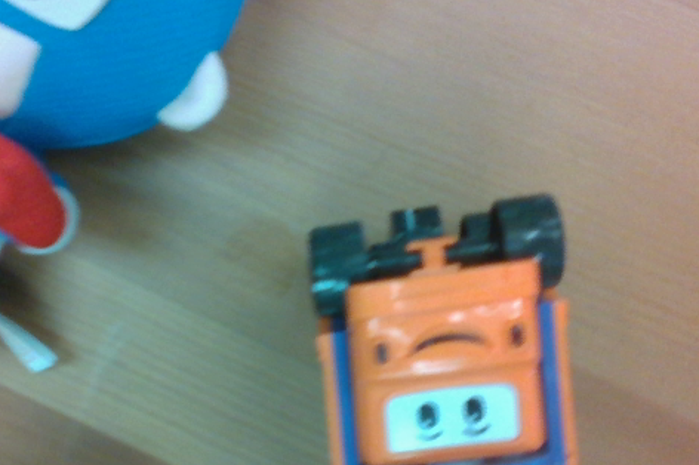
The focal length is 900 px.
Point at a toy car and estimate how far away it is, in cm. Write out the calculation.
Position in the image: (442, 339)
Endpoints: (331, 450), (573, 429)
Apparent size = √((573 − 331)² + (450 − 429)²) = 243 px
Real size ≈ 4.8 cm
Distance from the camera = focal length × real size ÷ apparent size = 900 × 4.8 ÷ 243 = 17.8 cm
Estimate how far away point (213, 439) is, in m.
0.251
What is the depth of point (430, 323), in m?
0.174
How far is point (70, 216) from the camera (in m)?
0.212
